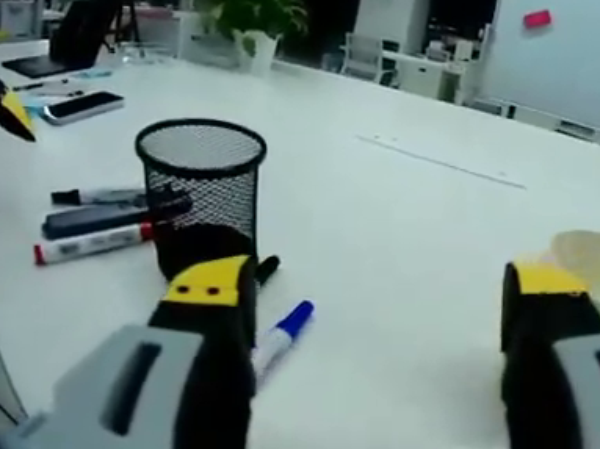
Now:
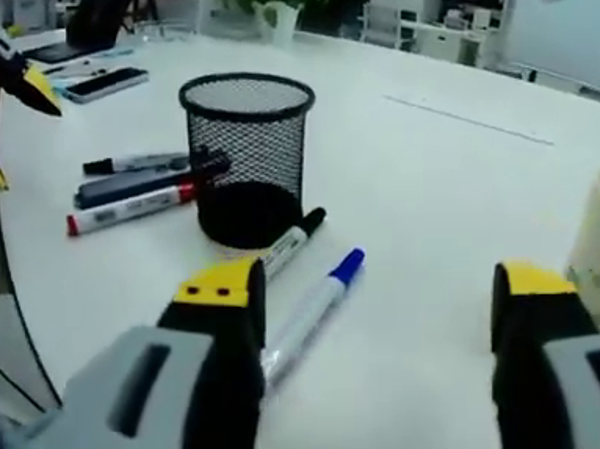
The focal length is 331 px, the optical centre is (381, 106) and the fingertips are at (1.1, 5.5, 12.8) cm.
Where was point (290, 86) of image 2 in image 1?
[246, 135]
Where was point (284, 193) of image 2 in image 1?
[241, 236]
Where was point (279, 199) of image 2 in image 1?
[236, 242]
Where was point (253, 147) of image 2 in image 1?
[207, 197]
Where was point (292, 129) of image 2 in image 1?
[241, 182]
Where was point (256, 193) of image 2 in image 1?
[213, 235]
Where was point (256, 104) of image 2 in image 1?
[209, 155]
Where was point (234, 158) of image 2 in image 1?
[193, 201]
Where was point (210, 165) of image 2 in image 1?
[173, 204]
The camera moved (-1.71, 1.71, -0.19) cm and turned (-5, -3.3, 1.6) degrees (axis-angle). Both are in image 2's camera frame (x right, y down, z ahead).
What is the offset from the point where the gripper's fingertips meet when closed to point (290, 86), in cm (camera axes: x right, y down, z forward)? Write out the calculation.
Same point in image 1: (246, 135)
Lens distortion: too large to triangulate
Depth ≈ 23.1 cm
Right of the camera = (x − centre x) × depth ÷ focal length = (290 − 381) × 23.1 ÷ 331 = -6.4 cm
Down from the camera = (y − centre y) × depth ÷ focal length = (86 − 106) × 23.1 ÷ 331 = -1.4 cm
From the fingertips = (right, down, depth) − fingertips = (-6.4, -1.4, 23.1) − (1.1, 5.5, 12.8) = (-7.5, -6.9, 10.3) cm
Between the fingers? no
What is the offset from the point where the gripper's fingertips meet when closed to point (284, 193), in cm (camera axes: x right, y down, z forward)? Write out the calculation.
Same point in image 1: (241, 236)
Lens distortion: too large to triangulate
Depth ≈ 19.4 cm
Right of the camera ≈ -6.0 cm
Down from the camera ≈ 5.4 cm
From the fingertips = (right, down, depth) − fingertips = (-6.0, 5.4, 19.4) − (1.1, 5.5, 12.8) = (-7.1, -0.1, 6.6) cm
Between the fingers? no
